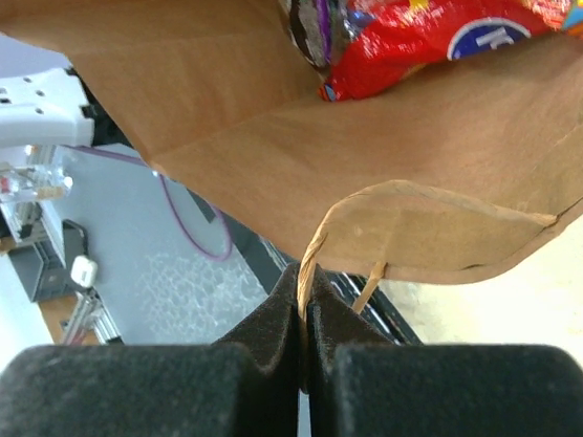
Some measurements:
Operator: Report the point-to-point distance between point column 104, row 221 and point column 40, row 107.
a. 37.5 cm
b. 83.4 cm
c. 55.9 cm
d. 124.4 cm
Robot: a. 37.5 cm
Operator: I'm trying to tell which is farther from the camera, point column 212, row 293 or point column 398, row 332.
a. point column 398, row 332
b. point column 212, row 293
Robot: b. point column 212, row 293
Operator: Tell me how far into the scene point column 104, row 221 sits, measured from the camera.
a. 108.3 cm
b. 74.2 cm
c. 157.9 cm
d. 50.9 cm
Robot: b. 74.2 cm
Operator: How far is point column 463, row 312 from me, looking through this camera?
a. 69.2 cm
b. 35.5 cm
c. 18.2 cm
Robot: b. 35.5 cm
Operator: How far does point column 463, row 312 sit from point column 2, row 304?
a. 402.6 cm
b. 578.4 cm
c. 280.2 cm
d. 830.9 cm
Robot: c. 280.2 cm
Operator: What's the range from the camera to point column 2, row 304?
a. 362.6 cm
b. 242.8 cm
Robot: b. 242.8 cm
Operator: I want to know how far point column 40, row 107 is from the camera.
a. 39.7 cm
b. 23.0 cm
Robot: a. 39.7 cm
